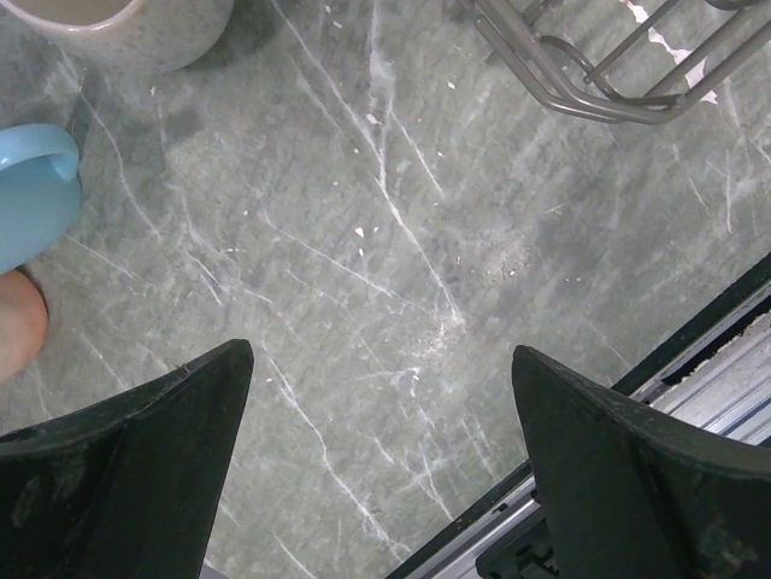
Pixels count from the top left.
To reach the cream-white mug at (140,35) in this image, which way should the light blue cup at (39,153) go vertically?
up
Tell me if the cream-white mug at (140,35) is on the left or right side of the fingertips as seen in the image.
left
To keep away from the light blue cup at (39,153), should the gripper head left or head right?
right
